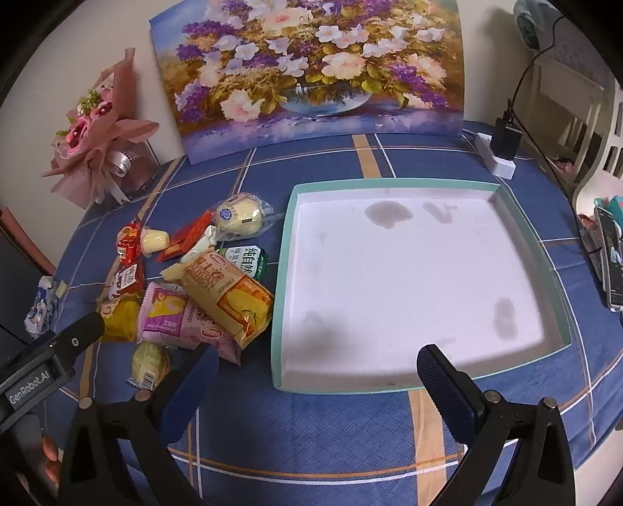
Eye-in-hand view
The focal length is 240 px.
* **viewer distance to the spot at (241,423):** 0.17 meters
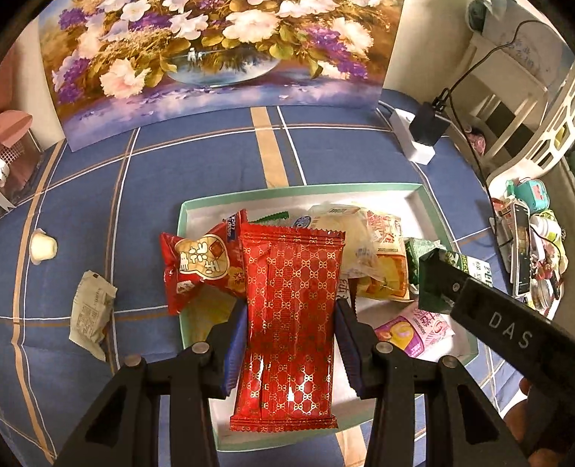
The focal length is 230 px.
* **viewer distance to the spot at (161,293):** 0.20 meters
